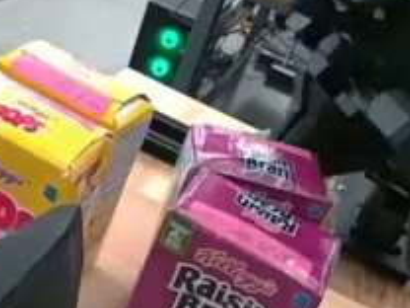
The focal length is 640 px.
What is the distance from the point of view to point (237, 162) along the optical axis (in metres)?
0.303

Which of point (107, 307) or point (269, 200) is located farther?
point (107, 307)

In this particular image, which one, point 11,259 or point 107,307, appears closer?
point 11,259

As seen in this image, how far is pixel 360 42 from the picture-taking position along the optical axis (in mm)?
321

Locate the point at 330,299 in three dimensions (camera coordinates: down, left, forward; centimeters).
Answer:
(10.0, -8.6, 44.7)

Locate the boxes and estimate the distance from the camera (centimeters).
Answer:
(229,283), 26.7 centimeters

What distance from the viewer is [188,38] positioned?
7.467 feet

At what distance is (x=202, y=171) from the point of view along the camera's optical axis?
290 millimetres

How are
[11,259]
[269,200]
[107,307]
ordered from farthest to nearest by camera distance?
[107,307] > [269,200] > [11,259]

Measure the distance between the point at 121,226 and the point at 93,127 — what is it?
0.157 metres

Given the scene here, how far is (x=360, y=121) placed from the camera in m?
0.319

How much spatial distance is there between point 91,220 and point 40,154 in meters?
0.071

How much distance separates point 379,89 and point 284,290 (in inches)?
4.78

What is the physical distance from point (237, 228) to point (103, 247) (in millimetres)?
171

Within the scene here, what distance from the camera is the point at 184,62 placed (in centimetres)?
221.7

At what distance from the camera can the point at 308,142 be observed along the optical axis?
0.351 meters

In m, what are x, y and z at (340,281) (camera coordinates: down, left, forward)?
(0.139, -0.148, 0.710)

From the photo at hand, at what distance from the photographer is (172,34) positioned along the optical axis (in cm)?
230.3
